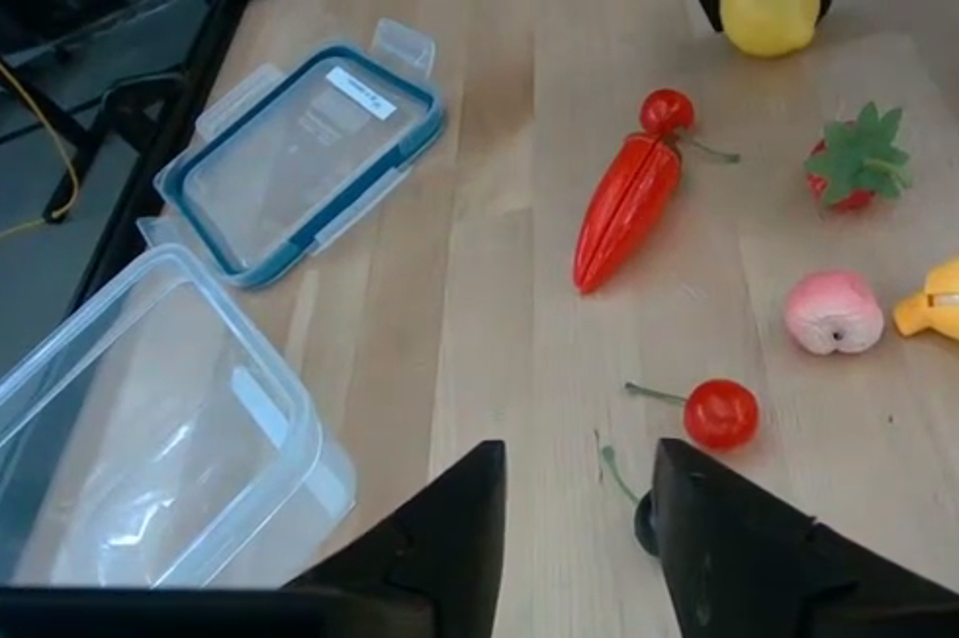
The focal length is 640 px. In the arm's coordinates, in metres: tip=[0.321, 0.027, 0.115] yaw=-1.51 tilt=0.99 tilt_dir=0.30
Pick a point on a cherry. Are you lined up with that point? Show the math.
Cherry: at (721, 410)
Where the gripper would land if lowered vertically: (691, 619)
Offset right in the image ~ 0.022 m
Offset up in the image ~ 0.063 m
Image right, in the arm's axes = (cos(yaw), sin(yaw)) = (cos(-1.51), sin(-1.51)) = (0.061, -0.998)
Image up, in the arm's axes = (-sin(yaw), cos(yaw)) = (0.998, 0.061)
Move = offset right * image right + offset up * image up = 0.022 * (0.061, -0.998) + 0.063 * (0.998, 0.061) = (0.064, -0.018) m
Target = tip + move = (0.321, 0.027) + (0.064, -0.018) = (0.385, 0.009) m
Length of the move = sqrt(0.064**2 + (-0.018)**2) = 0.066 m
Lined up (within 0.02 m)? 0.066 >= 0.02, so no
